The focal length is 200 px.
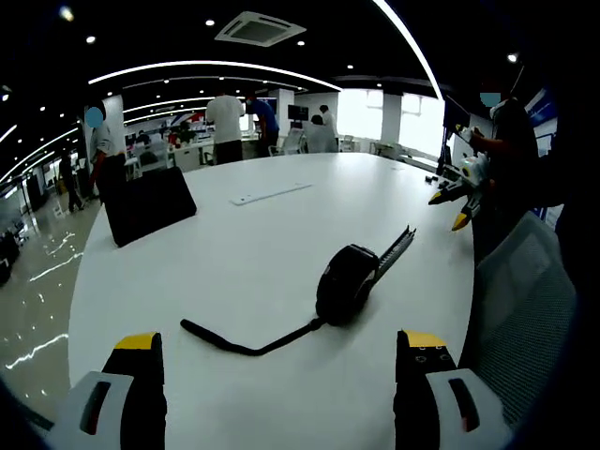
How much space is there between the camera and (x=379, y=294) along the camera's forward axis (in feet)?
0.863

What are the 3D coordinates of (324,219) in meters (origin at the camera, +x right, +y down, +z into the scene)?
(0.083, -0.044, 0.462)

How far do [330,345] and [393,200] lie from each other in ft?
1.904

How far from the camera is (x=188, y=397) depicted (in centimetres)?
13.5

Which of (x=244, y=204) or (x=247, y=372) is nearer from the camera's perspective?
(x=247, y=372)

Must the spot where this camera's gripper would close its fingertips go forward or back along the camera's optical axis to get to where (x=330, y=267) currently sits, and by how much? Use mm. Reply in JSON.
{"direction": "forward", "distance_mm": 91}

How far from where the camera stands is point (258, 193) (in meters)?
0.609

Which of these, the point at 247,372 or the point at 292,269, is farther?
the point at 292,269

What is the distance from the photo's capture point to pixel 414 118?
4.023m

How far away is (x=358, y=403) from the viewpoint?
138 mm

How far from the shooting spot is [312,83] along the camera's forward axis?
531.1 centimetres

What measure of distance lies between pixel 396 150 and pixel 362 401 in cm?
535.4

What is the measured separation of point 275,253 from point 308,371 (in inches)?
8.29

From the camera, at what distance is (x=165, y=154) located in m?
2.483

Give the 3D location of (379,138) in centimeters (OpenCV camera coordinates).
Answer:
(274.9, -306.9, 510.2)

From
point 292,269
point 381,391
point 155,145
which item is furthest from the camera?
point 155,145

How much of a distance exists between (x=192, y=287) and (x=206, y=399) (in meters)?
0.169

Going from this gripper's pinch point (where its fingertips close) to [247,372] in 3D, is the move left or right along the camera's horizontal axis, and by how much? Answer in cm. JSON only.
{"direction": "left", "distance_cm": 4.6}

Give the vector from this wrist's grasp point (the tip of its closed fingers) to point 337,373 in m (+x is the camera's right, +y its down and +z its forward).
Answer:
(0.046, 0.082, 0.054)

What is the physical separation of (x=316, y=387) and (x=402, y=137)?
6228mm

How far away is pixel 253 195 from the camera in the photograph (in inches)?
23.36

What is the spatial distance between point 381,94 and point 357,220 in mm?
6503

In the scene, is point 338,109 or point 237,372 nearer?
point 237,372

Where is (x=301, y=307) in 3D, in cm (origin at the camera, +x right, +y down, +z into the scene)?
(1.6, 9.0, 24.8)

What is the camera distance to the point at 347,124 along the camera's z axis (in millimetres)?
5728

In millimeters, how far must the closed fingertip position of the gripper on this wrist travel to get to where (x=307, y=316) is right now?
128

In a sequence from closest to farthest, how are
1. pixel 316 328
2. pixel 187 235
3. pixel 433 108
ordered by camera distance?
pixel 316 328 < pixel 187 235 < pixel 433 108
